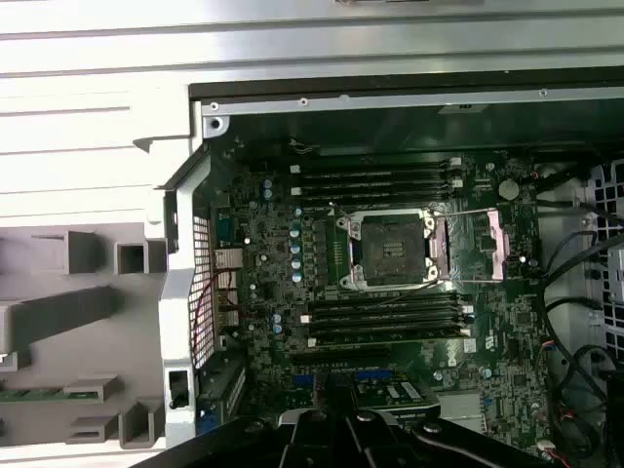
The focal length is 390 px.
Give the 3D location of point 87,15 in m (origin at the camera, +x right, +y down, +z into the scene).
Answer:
(-0.223, -0.224, 0.382)

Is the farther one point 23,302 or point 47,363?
point 47,363

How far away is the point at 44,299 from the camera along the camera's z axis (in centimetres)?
27.3

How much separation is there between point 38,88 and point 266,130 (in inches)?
10.88

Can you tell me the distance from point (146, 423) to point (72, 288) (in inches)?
5.78

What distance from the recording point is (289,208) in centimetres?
36.2

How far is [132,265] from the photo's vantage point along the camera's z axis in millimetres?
352

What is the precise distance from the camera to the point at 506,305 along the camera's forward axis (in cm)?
36.6

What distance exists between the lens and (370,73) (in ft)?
1.26

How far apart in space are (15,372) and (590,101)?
1.690 ft

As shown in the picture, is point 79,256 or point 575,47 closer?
point 79,256

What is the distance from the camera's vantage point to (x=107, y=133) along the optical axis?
1.245 feet

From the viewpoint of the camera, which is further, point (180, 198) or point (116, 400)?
point (116, 400)

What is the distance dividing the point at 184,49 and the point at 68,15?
0.396 feet

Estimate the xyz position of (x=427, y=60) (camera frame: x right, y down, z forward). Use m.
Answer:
(0.116, -0.178, 0.383)

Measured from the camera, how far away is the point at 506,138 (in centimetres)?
33.0

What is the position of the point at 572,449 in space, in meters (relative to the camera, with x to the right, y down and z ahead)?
(0.243, 0.196, 0.355)

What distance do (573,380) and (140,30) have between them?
54.4 centimetres

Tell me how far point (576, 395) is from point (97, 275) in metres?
0.48

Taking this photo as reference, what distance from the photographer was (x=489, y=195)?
36.8cm

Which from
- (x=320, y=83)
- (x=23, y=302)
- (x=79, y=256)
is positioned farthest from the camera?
(x=79, y=256)

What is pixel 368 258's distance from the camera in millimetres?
361

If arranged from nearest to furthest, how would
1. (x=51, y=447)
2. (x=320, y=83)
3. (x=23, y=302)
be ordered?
(x=320, y=83), (x=23, y=302), (x=51, y=447)
